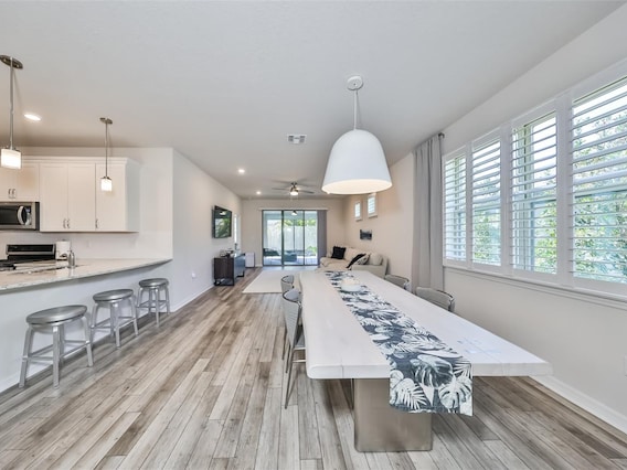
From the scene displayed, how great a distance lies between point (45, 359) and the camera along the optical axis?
1872mm

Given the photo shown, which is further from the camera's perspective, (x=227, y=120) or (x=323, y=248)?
(x=323, y=248)

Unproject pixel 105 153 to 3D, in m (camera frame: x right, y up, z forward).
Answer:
(-3.26, 1.26, 3.65)

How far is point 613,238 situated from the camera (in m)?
1.72

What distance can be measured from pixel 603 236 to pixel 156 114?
13.3 ft

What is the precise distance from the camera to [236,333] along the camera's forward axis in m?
3.10

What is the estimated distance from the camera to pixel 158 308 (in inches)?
131

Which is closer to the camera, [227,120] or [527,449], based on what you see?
[527,449]

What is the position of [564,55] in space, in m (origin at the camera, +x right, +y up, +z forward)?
(1.86, 1.35, 2.00)

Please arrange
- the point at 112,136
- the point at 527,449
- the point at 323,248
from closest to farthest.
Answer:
the point at 527,449 < the point at 112,136 < the point at 323,248

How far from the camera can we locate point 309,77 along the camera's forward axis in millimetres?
2154

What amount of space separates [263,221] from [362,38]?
7985 millimetres

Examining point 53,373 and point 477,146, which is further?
point 477,146

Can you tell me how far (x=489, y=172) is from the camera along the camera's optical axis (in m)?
2.70

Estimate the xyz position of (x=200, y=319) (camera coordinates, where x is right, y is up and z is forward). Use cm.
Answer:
(-171, -126, 359)

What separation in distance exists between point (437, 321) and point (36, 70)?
3.56 m

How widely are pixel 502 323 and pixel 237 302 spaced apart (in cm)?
380

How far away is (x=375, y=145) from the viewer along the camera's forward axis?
2.12 m

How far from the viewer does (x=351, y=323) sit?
4.91 ft

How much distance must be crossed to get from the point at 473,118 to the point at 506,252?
1533 mm

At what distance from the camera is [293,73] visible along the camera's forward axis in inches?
82.1

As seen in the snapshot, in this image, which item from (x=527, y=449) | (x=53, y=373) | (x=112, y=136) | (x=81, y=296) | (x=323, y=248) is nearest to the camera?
(x=527, y=449)

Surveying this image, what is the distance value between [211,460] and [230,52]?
267 cm
